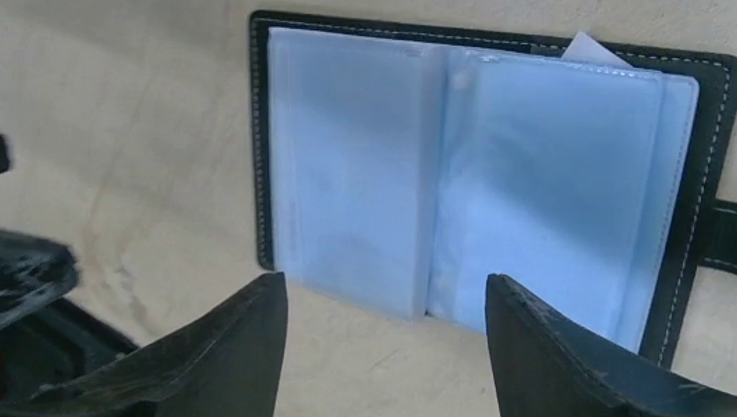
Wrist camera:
- distance pixel (513, 326) and the cards at pixel (473, 180)
(in cm)
- ~7.9 centimeters
- Let me know the depth of pixel (679, 180). (in cm)
- ~16.2 centimeters
- Which has the larger distance to the camera, pixel (513, 326) or pixel (557, 31)?
- pixel (557, 31)
